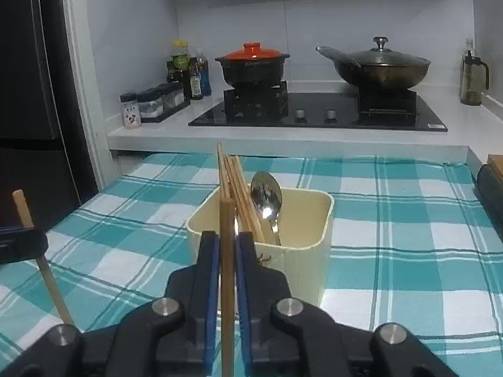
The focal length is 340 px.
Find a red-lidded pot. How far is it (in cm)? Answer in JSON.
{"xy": [252, 66], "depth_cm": 102.1}
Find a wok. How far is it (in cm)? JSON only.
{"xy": [380, 68], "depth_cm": 83.0}
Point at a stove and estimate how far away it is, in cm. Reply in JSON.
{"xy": [404, 110], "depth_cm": 88.7}
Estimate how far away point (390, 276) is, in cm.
40.5
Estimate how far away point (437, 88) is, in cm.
111.1
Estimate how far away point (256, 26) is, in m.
1.30
